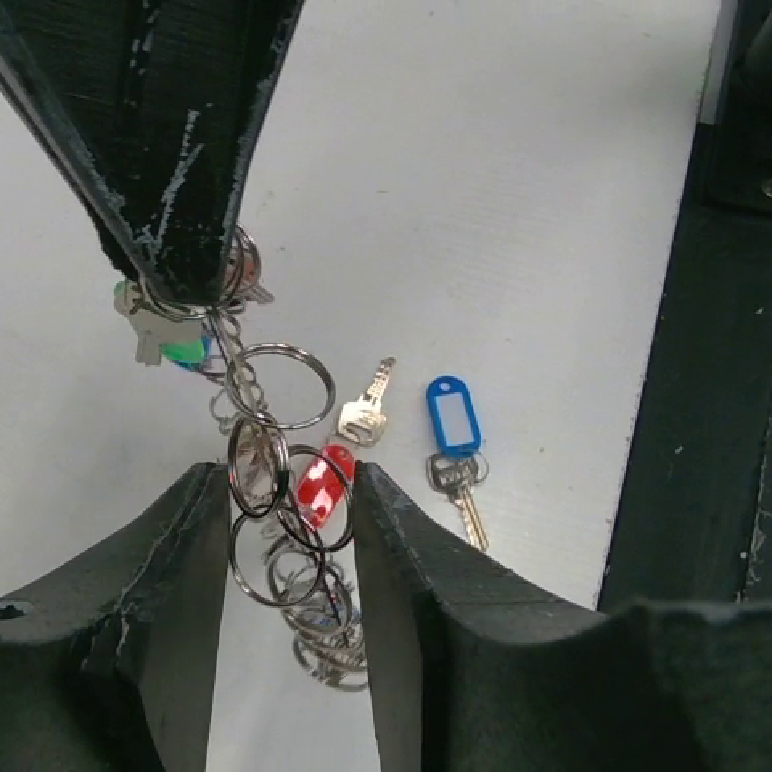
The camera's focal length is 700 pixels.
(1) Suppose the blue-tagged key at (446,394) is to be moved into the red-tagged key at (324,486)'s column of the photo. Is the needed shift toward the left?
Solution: Yes.
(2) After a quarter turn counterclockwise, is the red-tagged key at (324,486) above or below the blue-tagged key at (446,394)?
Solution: Below.
